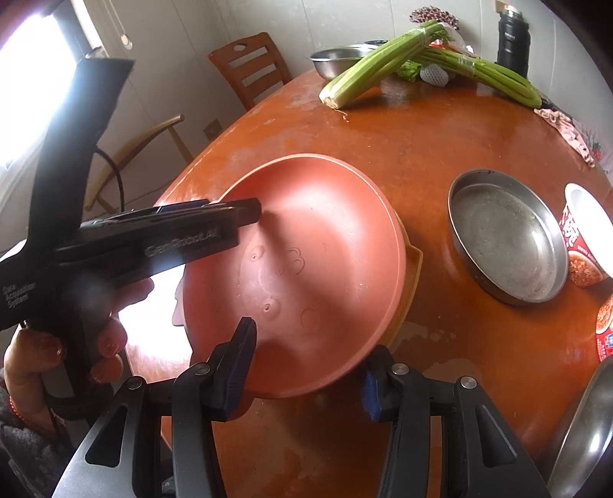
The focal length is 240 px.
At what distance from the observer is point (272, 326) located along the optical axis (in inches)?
5.25

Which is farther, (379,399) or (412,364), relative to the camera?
(412,364)

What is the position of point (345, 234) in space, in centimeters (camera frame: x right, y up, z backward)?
(2.4, 1.5, -13.0)

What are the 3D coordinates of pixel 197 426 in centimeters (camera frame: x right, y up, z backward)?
(-2.8, -4.4, -4.8)

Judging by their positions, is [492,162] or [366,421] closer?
[366,421]

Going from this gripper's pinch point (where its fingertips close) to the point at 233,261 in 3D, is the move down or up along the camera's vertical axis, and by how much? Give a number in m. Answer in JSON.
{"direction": "up", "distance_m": 0.037}

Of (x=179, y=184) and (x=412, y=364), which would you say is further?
(x=179, y=184)

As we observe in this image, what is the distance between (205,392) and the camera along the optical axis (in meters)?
0.066

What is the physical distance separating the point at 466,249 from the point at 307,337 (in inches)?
4.81

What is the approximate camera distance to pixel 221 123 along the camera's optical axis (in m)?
1.063

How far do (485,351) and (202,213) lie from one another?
0.189 m

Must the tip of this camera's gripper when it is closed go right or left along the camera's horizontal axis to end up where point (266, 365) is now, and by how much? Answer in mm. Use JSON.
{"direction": "left", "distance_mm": 20}

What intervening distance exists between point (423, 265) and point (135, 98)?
1.094m

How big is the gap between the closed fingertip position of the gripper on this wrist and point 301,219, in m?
0.066

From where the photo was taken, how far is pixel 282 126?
314mm

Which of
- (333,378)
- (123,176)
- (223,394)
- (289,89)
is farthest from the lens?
(123,176)

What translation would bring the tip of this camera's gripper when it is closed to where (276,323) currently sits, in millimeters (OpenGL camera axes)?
(-16, 1, -5)

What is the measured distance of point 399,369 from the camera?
7.5 centimetres

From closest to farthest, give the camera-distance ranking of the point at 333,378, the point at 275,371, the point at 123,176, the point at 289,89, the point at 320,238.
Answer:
the point at 333,378
the point at 275,371
the point at 320,238
the point at 289,89
the point at 123,176

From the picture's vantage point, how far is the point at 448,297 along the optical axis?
5.72 inches

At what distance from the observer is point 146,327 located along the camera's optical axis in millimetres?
188

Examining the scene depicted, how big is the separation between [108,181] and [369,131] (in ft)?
2.880

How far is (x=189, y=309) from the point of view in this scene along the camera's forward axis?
0.441 ft

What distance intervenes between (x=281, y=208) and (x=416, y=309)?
11.6cm

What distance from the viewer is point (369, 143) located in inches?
9.88

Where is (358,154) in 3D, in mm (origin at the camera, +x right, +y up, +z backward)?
(63, 122, -244)

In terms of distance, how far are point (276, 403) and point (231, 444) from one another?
0.049m
